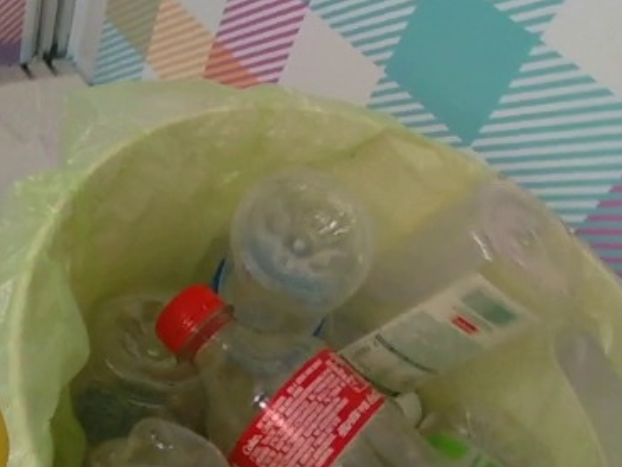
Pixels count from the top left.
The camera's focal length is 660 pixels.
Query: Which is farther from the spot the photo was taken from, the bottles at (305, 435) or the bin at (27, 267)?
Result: bottles
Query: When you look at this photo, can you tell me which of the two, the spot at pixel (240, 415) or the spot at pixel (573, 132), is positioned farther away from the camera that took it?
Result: spot at pixel (573, 132)
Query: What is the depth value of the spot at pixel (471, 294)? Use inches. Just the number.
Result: 10.8
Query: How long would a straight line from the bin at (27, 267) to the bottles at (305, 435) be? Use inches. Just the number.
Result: 4.5
